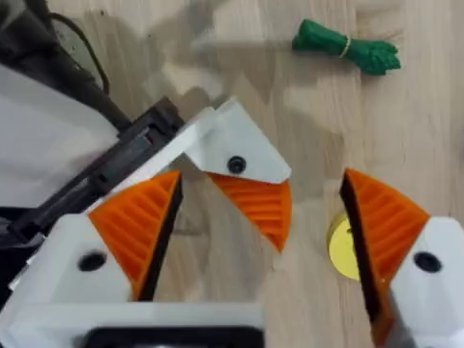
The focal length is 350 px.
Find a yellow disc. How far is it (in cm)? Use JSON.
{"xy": [340, 249], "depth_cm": 39.9}
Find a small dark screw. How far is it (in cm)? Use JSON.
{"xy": [236, 162], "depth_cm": 19.6}
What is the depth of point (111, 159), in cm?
18.0
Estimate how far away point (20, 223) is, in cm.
18.4
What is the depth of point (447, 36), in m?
0.35
